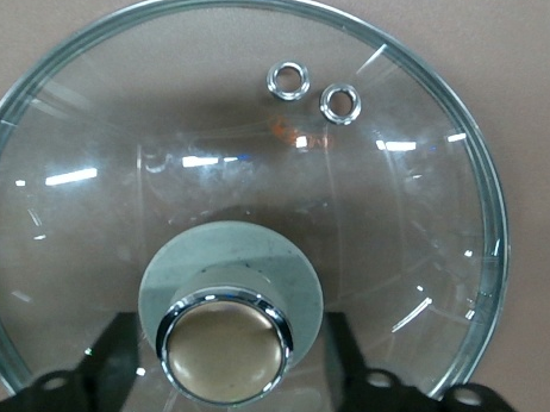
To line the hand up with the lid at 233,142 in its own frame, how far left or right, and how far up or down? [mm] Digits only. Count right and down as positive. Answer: [-1, -66]
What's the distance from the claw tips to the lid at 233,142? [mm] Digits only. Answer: 76
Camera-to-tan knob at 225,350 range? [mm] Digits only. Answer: 144
